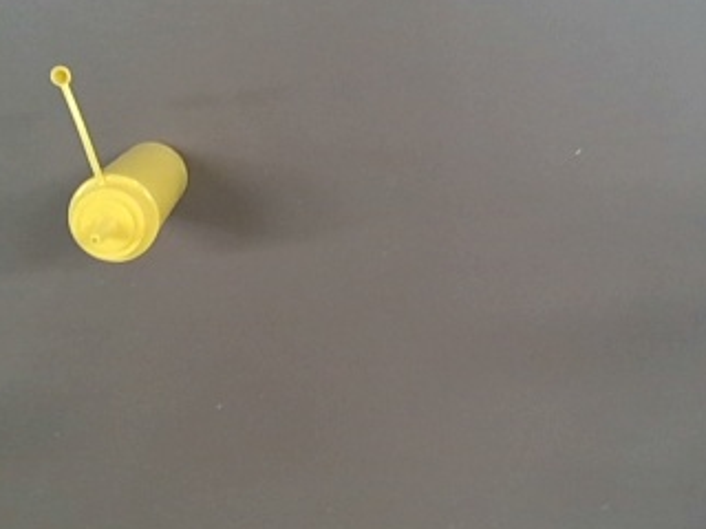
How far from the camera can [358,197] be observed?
595mm

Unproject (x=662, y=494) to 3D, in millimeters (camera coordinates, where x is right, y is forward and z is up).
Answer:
(244, 676, -182)

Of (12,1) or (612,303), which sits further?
(612,303)

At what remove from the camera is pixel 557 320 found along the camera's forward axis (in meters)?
0.631

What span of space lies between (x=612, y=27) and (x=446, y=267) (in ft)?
0.654

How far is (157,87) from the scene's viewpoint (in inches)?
22.38

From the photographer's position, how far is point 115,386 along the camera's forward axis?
621 millimetres

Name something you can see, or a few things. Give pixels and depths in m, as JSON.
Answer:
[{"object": "yellow bottle", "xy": [129, 201], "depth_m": 0.436}]

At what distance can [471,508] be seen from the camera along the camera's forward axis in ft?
2.190

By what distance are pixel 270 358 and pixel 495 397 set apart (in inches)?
6.73

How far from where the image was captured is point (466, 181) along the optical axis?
1.962ft

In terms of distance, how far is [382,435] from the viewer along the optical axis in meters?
0.645

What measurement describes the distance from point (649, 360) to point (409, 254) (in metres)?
0.203

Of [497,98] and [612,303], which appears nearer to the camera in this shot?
[497,98]

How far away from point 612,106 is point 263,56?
0.243 meters

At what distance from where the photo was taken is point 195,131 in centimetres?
57.7

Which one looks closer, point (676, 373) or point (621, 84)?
point (621, 84)

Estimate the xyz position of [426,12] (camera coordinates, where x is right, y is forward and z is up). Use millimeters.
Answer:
(49, 568, 169)
